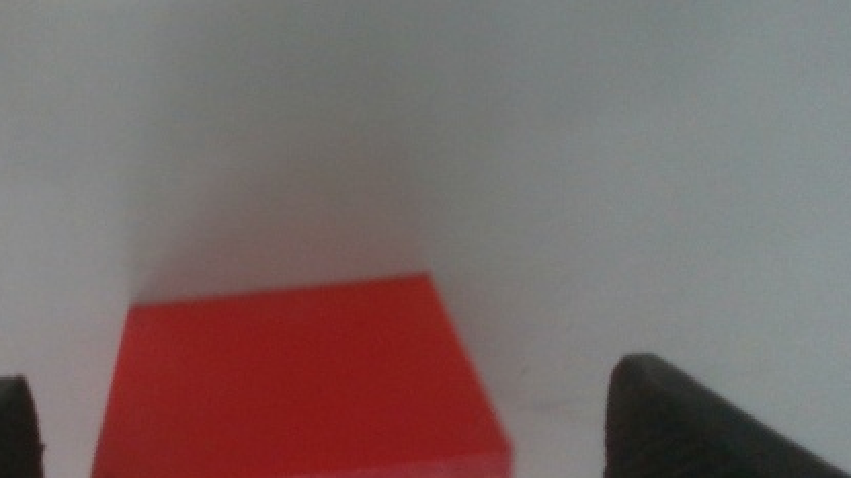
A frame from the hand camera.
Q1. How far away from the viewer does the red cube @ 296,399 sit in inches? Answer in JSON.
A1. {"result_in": 4.7}

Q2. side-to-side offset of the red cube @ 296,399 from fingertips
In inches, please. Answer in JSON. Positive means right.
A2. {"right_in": -0.2}

